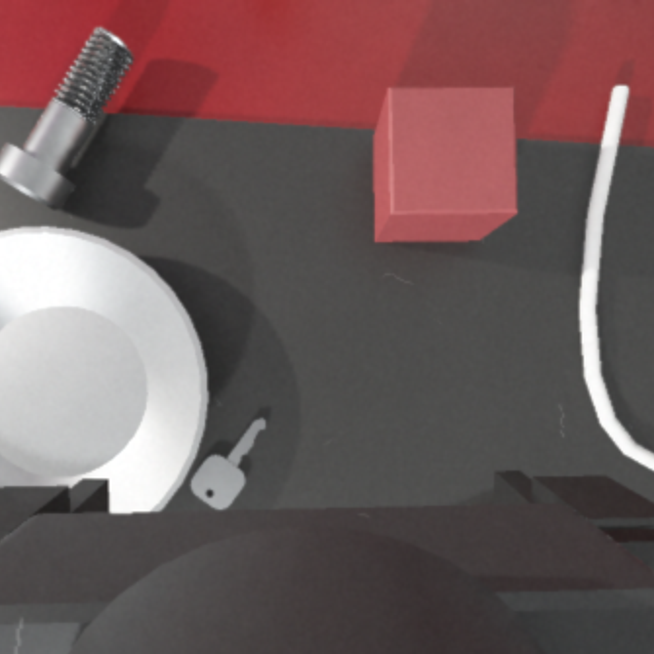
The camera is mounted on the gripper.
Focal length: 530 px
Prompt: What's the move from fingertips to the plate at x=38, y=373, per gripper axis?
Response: 4.9 in to the left, 0.8 in up and 4.3 in forward in the gripper frame.

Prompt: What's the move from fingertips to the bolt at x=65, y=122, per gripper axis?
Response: 4.0 in to the left, 5.1 in up and 4.0 in forward in the gripper frame.

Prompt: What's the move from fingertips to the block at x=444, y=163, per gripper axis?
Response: 2.2 in to the right, 4.2 in up and 2.8 in forward in the gripper frame.

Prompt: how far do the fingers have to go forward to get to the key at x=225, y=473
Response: I'd say 4.1 in.

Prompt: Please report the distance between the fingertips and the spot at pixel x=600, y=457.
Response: Estimated at 7.0 in.

